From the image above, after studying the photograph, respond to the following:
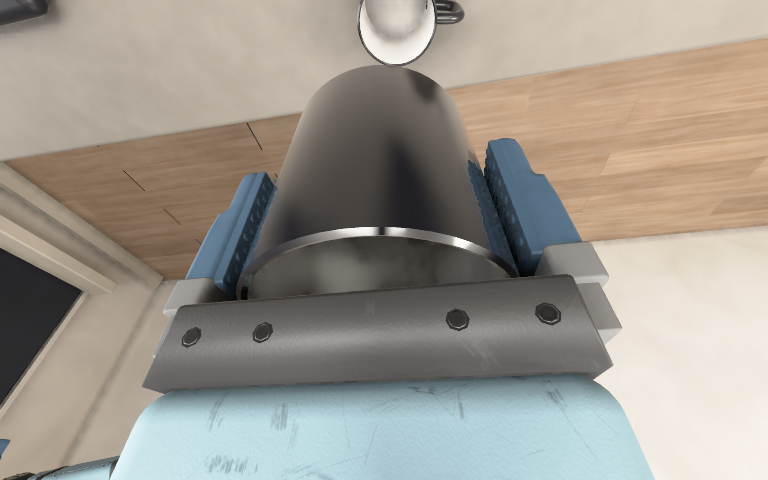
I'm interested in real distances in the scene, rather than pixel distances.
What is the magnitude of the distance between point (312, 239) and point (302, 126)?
64 millimetres

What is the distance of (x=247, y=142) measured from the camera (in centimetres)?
139.2

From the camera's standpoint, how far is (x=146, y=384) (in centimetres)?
6.4

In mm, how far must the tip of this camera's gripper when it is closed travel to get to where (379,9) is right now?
382

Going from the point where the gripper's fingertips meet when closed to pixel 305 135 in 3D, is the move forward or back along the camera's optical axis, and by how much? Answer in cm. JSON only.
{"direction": "back", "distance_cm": 2.8}

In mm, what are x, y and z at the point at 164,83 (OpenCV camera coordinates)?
(-345, -246, 469)

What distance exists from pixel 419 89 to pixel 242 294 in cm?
9.3

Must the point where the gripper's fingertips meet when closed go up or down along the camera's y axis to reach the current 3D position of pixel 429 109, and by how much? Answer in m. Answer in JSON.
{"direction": "up", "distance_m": 0.024}

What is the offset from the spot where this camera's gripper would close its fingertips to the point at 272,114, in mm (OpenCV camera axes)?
(-188, -193, 379)

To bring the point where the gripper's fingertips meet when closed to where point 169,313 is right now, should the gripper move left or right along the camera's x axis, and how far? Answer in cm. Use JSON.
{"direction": "left", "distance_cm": 5.8}

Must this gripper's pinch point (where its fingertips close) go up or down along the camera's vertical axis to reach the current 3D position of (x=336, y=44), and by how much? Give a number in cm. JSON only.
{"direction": "up", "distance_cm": 25.8}

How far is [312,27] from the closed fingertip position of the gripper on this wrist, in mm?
402

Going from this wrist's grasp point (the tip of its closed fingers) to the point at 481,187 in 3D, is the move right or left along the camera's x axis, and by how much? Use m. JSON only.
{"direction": "right", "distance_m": 0.031}

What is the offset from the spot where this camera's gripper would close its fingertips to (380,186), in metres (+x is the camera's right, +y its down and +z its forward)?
(0.001, 0.008, -0.058)

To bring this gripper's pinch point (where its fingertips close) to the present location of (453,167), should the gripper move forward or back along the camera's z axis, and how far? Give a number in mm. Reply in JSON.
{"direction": "back", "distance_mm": 45}

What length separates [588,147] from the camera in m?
1.408

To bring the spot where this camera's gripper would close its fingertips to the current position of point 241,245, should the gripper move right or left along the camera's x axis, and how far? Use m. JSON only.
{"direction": "left", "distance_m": 0.046}

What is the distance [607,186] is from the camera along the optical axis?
1.594 meters

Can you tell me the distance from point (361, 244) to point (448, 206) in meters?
0.097

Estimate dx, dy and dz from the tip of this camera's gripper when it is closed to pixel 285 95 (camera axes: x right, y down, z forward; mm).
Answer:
(-158, -213, 353)
